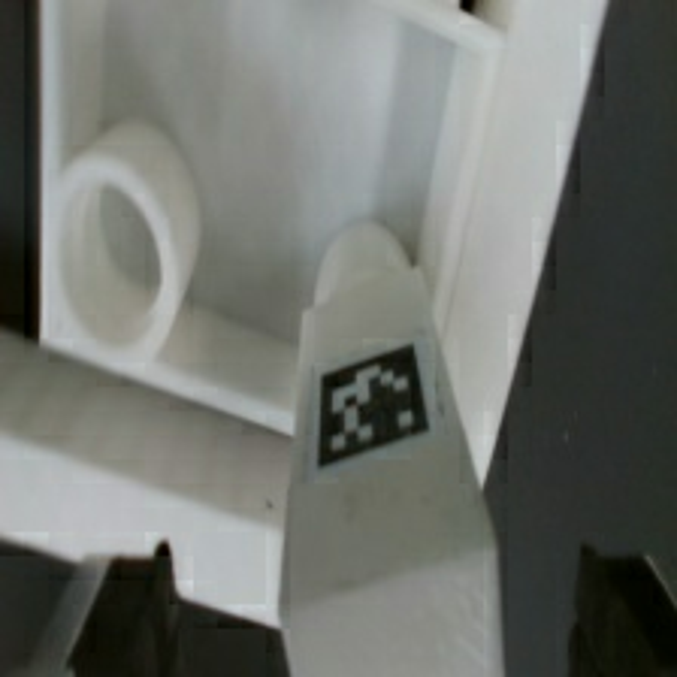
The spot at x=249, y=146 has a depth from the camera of 0.141 m.
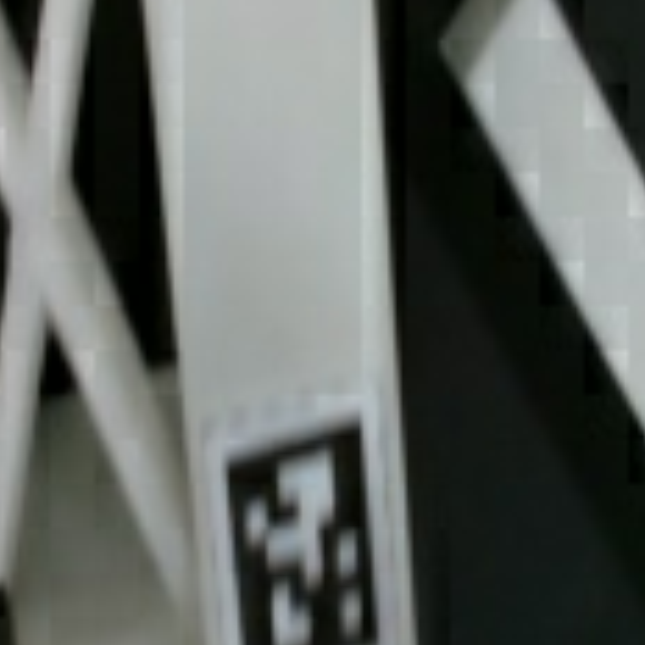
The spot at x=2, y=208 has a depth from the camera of 0.216 m.
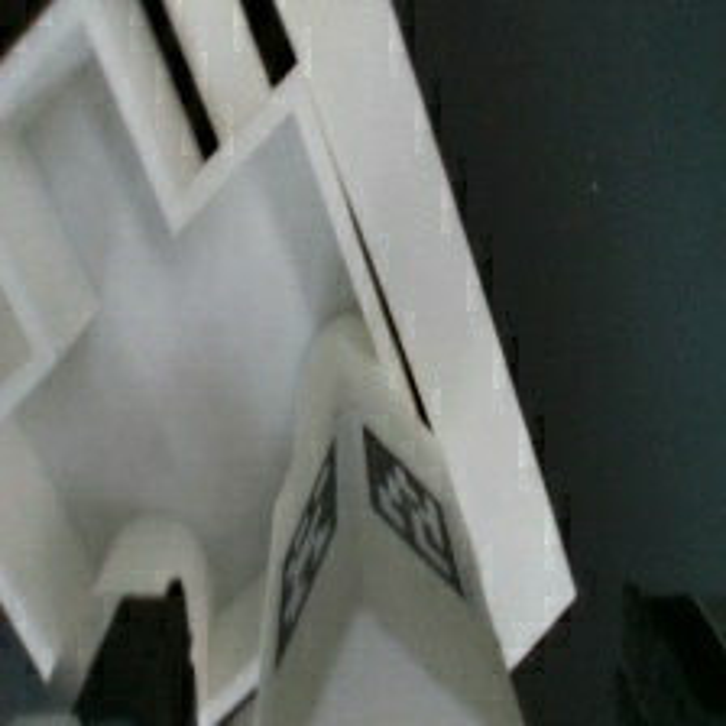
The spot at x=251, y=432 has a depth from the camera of 0.152 m.
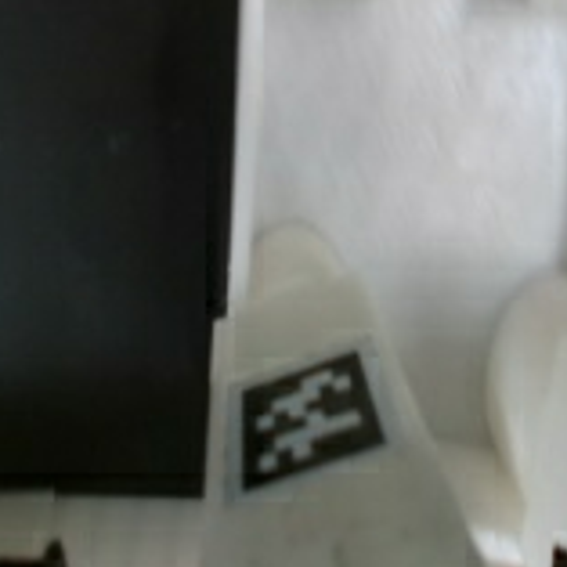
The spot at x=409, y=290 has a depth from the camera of 0.147 m.
